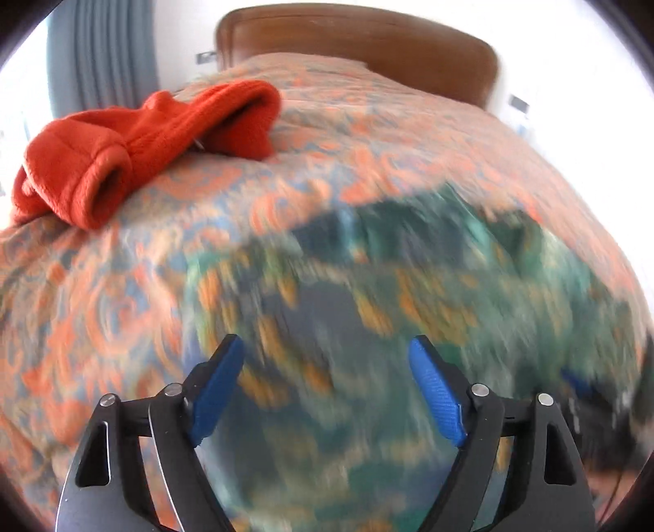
Depth check: is the surface at (459, 260) in front of the garment at pixel (408, 307) from the camera's point of view?
Nope.
What distance separates the surface at (337, 470) from the camera? I need it in mm.
95 mm.
Next: the surface at (124, 287) or the surface at (339, 471), which is closer to the camera?
The surface at (339, 471).
The surface at (429, 330) further away than the surface at (463, 258)?
Nope.
Looking at this photo, what's the depth of the surface at (480, 126)? I need it in mm.
734 mm.
dist the garment at pixel (408, 307) to the surface at (463, 258)? I need it in mm.
82 mm.
